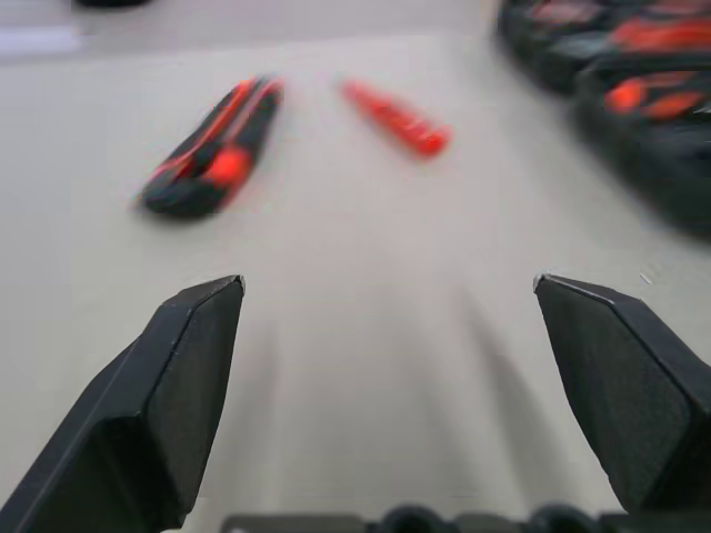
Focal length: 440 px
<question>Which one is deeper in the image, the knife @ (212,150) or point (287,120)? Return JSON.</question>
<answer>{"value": "point (287,120)"}</answer>
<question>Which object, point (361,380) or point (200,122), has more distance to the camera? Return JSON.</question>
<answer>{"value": "point (200,122)"}</answer>
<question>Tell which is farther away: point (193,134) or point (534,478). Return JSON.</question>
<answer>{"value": "point (193,134)"}</answer>
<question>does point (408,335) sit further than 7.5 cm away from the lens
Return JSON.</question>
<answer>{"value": true}</answer>
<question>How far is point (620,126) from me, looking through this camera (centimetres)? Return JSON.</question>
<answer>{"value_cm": 21.6}</answer>
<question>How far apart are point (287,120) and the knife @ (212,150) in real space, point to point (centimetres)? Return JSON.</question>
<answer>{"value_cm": 6.8}</answer>
